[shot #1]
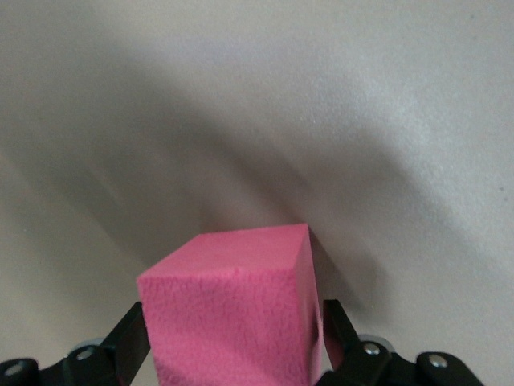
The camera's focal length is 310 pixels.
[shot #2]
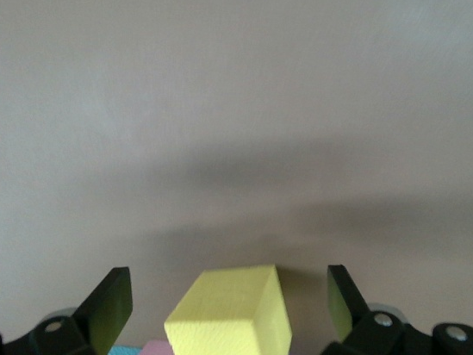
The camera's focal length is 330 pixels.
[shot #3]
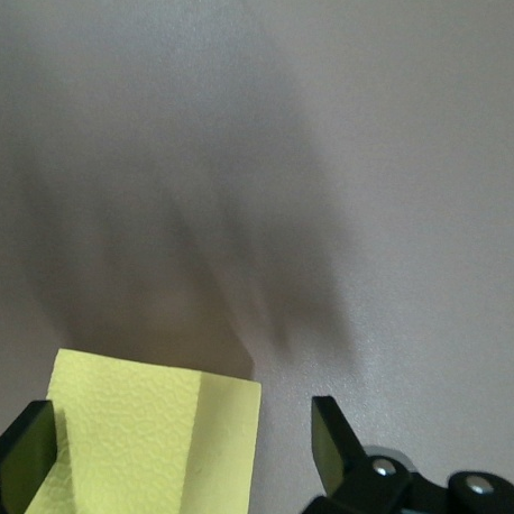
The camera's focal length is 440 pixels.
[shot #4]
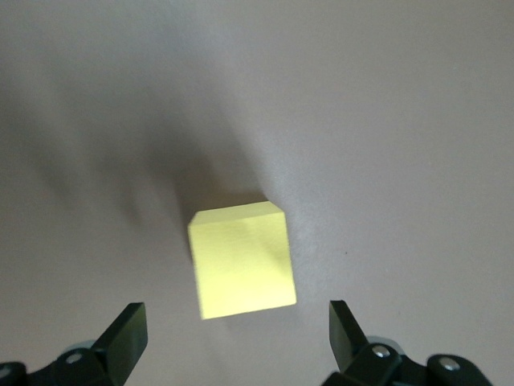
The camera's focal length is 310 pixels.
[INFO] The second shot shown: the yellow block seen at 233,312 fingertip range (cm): 4
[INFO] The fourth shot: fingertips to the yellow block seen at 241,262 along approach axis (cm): 3
